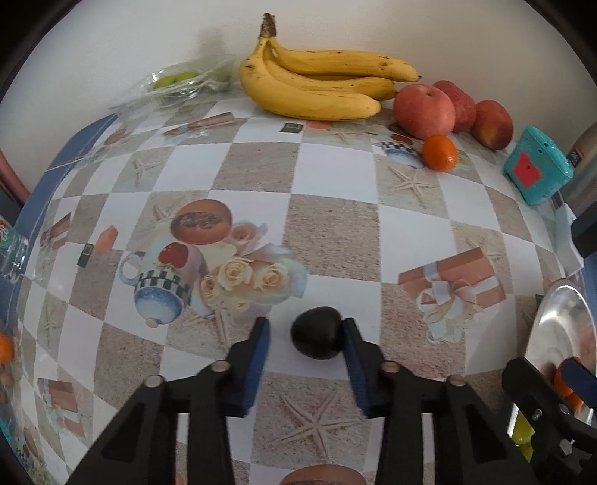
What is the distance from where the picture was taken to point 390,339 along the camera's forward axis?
0.407 feet

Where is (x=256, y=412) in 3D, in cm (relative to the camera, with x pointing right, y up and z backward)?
(-2.6, -8.3, -10.7)

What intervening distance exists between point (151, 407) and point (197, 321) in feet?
0.26

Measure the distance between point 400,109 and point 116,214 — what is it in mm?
307

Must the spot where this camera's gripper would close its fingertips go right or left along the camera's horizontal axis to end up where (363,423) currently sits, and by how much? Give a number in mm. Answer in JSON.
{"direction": "right", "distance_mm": 35}

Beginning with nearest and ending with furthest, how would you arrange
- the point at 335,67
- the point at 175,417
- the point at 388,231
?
the point at 175,417, the point at 388,231, the point at 335,67

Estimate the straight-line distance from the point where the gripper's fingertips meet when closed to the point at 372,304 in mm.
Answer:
44

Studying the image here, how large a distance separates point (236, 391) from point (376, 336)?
87mm

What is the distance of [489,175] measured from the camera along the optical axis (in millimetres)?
190

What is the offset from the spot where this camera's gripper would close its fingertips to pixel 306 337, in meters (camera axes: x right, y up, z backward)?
(0.002, -0.002, 0.022)

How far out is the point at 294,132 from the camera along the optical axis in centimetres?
19.8

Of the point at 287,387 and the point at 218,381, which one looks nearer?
the point at 218,381

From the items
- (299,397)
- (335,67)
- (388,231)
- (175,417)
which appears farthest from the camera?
(335,67)

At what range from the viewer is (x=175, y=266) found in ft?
0.47

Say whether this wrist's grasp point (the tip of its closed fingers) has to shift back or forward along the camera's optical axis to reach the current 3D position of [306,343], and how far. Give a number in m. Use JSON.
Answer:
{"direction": "back", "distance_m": 0.022}

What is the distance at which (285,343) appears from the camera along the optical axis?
124 millimetres

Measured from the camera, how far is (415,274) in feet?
0.46

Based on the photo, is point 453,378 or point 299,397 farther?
point 299,397

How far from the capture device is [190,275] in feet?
0.46

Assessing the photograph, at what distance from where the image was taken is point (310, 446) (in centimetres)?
9.8

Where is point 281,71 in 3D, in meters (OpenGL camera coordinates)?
(-0.025, 0.228, -0.202)

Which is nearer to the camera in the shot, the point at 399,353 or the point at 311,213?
the point at 399,353

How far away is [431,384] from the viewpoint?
68 mm

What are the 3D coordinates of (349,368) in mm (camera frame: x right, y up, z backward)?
(21, -47, -94)

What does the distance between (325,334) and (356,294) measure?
3.9 centimetres

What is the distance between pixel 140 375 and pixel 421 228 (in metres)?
0.23

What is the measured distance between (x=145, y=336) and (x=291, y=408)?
10.5cm
